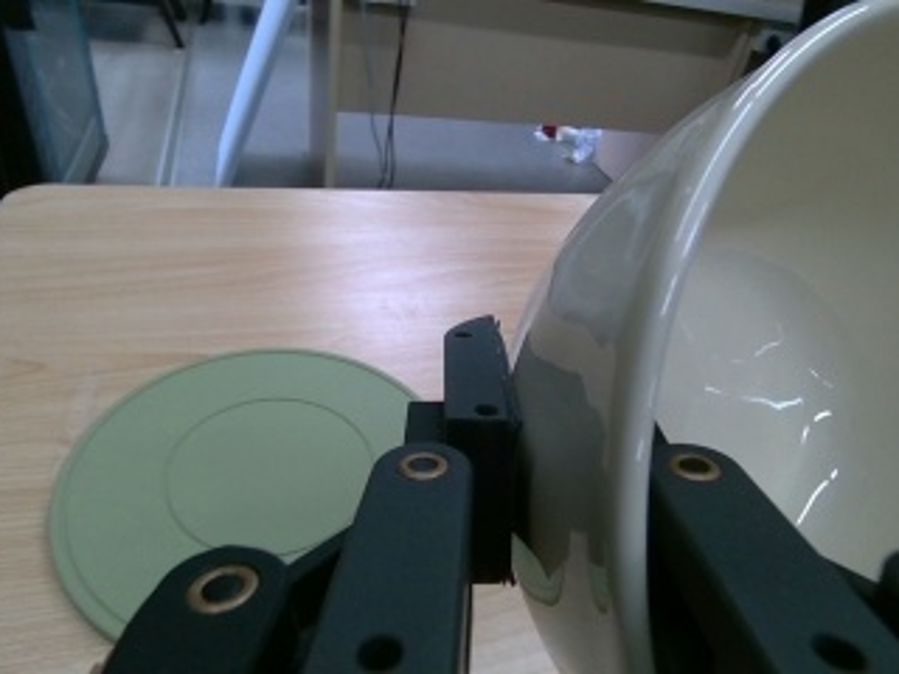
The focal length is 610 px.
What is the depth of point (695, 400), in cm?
15.1
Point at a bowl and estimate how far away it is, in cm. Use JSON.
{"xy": [796, 304], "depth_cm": 15.7}
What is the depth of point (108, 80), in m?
2.346
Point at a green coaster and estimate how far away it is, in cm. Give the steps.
Position in the image: (228, 456)
Edge pixels: (50, 545), (406, 390)
Apparent span = √((406 - 50)² + (545 - 390)²) = 388 px
True span ≈ 15.6 cm
Distance from the camera = focal length · true span / apparent span = 610 · 15.6 / 388 = 24.5 cm
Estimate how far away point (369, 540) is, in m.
0.060
